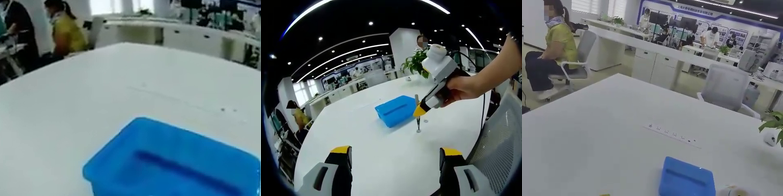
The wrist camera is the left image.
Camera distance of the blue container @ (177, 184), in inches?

Estimated at 9 inches.

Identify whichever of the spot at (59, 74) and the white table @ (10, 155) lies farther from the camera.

The spot at (59, 74) is deeper.

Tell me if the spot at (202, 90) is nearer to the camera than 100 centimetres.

Yes

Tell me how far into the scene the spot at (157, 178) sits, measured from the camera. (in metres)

Approximately 0.23 metres.

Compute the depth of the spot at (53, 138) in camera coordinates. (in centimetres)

Roughly 32 centimetres.

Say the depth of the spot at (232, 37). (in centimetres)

Estimated at 233 centimetres.

